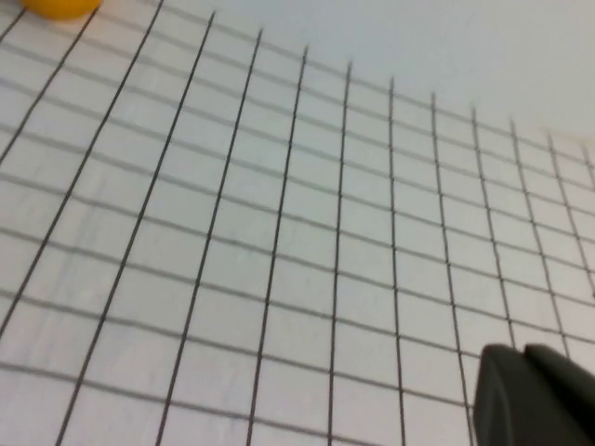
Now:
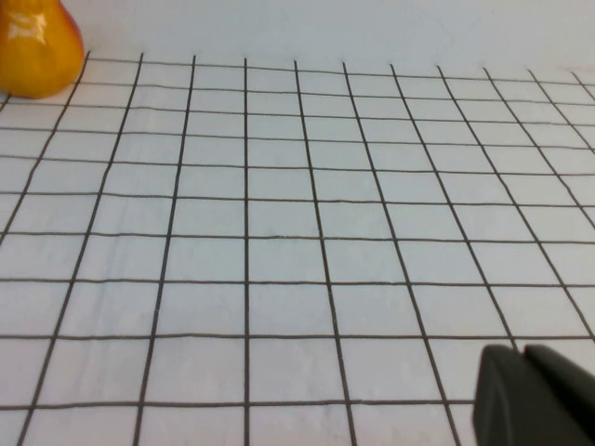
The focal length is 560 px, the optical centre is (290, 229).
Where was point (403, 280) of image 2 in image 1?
[330, 313]
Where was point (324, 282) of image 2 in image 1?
[264, 298]
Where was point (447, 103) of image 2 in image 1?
[427, 138]
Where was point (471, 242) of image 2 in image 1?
[398, 291]
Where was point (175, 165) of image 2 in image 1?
[164, 139]
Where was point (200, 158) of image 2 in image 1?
[189, 137]
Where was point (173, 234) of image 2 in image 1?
[144, 216]
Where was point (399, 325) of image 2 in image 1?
[314, 356]
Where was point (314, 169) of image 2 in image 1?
[288, 178]
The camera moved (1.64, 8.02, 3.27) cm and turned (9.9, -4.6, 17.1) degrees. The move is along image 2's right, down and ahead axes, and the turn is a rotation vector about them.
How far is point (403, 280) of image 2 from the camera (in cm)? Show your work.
Match in image 1: (330, 313)
Lens distortion: small
With the camera's turn undone = (330, 313) rotated by (-9.9, 4.6, -17.1) degrees = (417, 392)
Parallax in y = 392 - 280 = 112 px
Pixels from centre = 392 - 229 = 163 px
Depth = (focal length · move down - pixels from centre · move ahead) / parallax = (560 · 8.02 - 163 · 3.27) / 112 = (4491.2 - 533.01) / 112 = 3958.19 / 112 = 35.3 cm
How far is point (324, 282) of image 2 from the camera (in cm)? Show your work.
Match in image 1: (264, 298)
Lens distortion: small
With the camera's turn undone = (264, 298) rotated by (-9.9, 4.6, -17.1) degrees = (345, 396)
Parallax in y = 396 - 282 = 114 px
Pixels from centre = 396 - 229 = 167 px
Depth = (focal length · move down - pixels from centre · move ahead) / parallax = (560 · 8.02 - 167 · 3.27) / 114 = (4491.2 - 546.09) / 114 = 3945.11 / 114 = 34.6 cm
